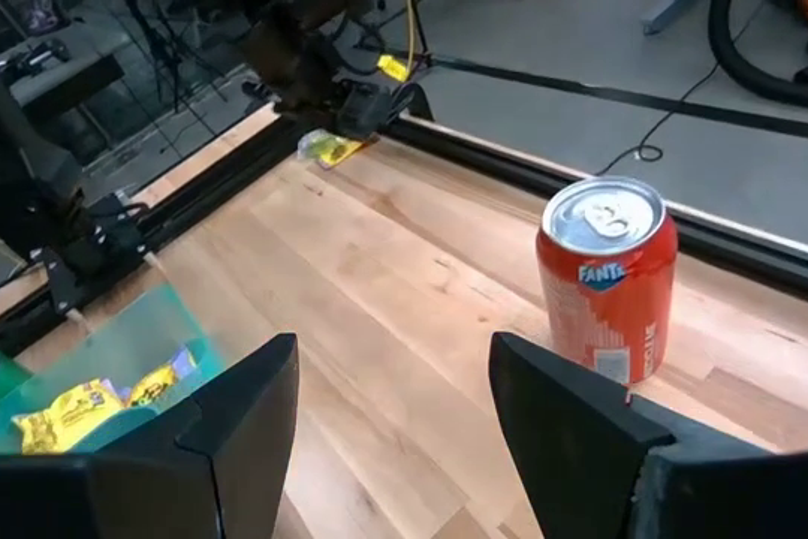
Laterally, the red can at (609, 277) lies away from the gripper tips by 11 cm right.
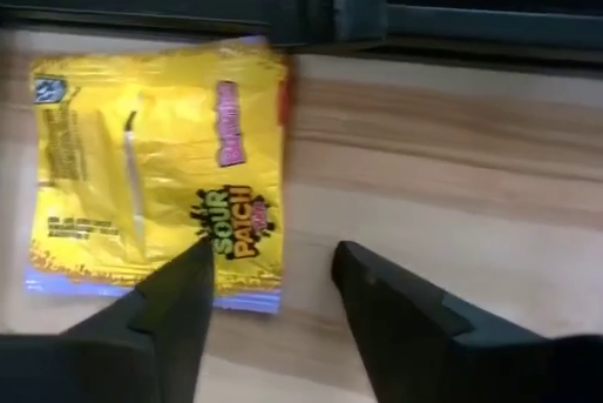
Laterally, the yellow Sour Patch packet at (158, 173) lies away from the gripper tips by 3 cm left.
